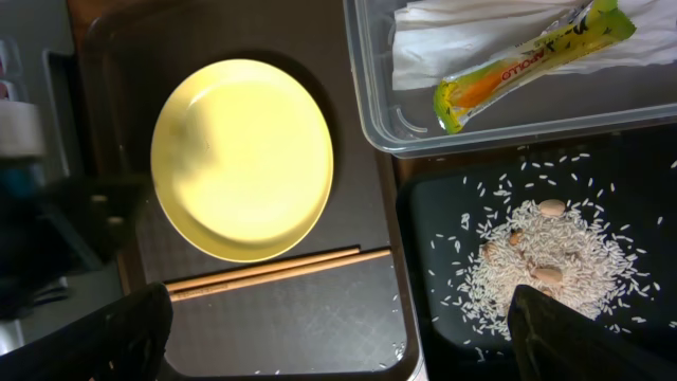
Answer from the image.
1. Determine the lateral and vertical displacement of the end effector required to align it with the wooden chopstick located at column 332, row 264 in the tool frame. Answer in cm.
left: 0.4, down: 12.4
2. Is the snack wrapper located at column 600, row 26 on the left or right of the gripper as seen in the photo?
right
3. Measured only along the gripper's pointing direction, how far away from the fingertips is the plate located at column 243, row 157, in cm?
24.0
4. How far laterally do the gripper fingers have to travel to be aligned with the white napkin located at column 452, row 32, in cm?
right: 8.6
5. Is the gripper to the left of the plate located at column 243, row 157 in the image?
Nope.
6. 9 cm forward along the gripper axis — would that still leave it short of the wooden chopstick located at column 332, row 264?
Yep.
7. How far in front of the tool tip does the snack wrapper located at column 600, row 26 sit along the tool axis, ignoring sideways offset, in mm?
180
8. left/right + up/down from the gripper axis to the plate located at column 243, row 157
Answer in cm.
left: 9.0, down: 3.8
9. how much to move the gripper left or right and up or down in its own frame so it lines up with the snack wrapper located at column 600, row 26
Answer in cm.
right: 17.5, up: 7.5
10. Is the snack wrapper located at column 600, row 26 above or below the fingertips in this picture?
Above.
